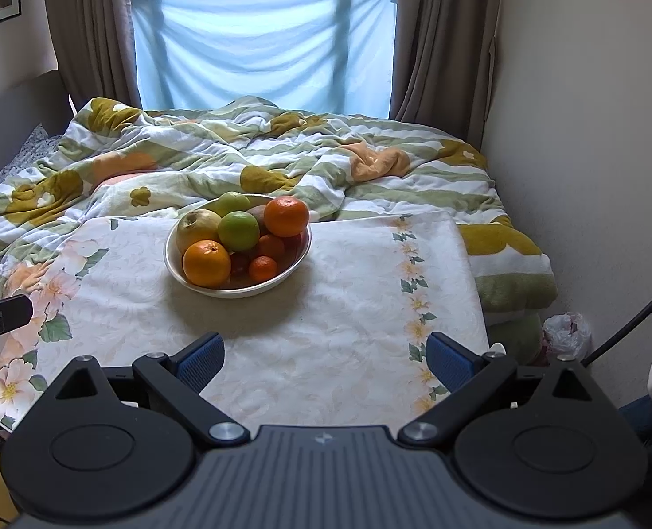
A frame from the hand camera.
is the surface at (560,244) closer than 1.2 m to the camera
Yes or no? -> Yes
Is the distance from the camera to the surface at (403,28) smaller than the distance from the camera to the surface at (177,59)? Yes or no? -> Yes
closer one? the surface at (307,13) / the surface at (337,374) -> surface at (337,374)
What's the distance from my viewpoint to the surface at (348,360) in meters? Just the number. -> 0.342
